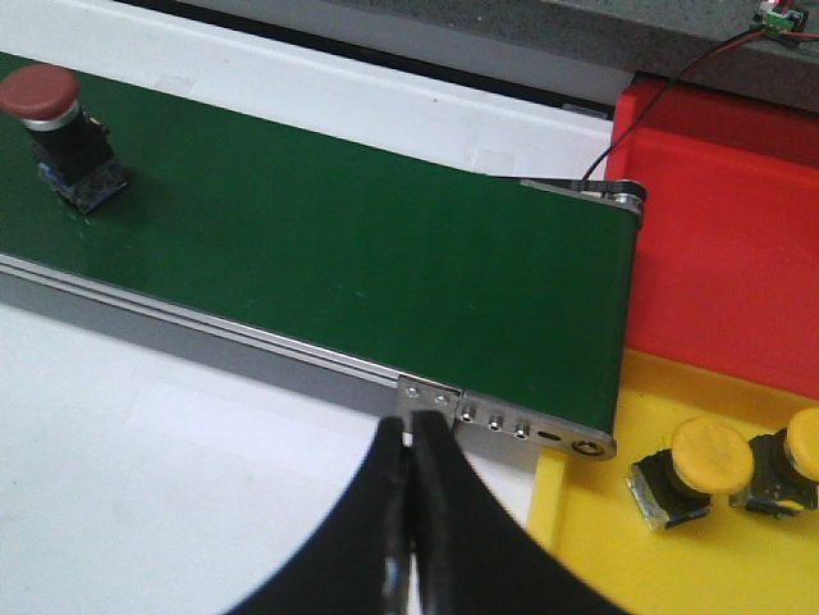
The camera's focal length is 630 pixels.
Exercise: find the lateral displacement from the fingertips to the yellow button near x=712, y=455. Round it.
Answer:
Measured left/right from the fingertips, the yellow button near x=712, y=455 sits 14 cm to the right.
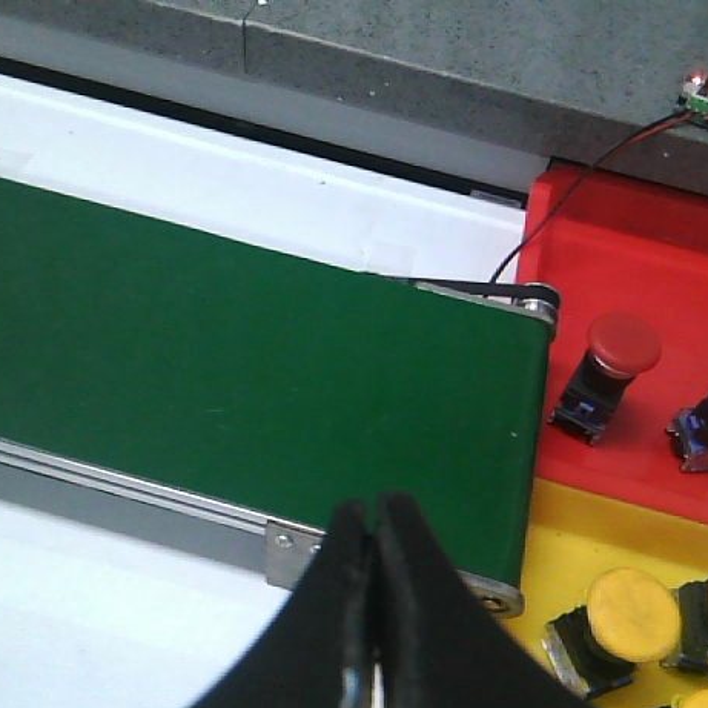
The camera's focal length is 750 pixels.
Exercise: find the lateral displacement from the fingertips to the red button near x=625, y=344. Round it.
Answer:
Measured left/right from the fingertips, the red button near x=625, y=344 sits 13 cm to the right.
